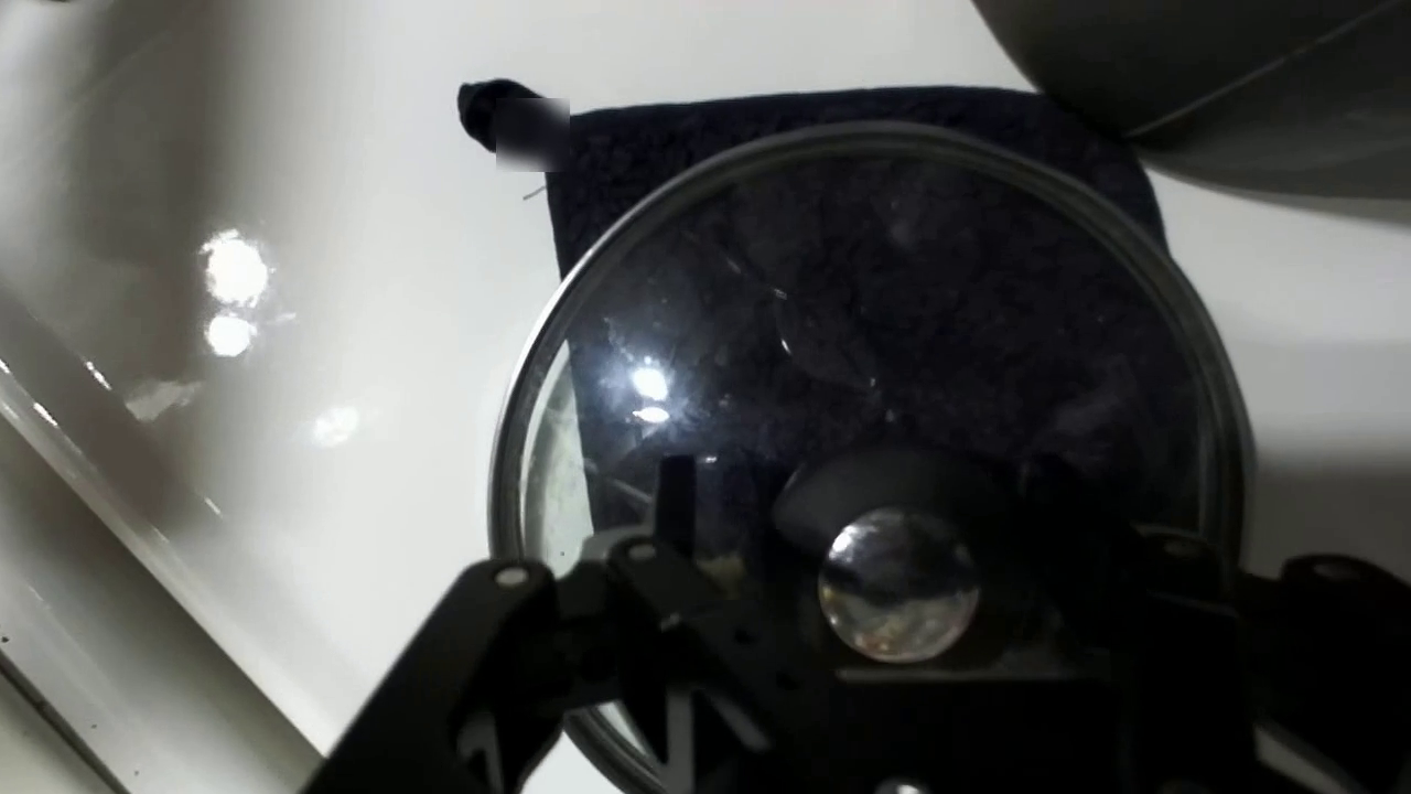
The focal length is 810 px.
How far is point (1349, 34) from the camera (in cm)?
13.3
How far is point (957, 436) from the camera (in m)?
0.196
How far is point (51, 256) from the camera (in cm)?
20.6
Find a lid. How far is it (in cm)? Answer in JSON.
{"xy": [869, 290], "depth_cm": 19.2}
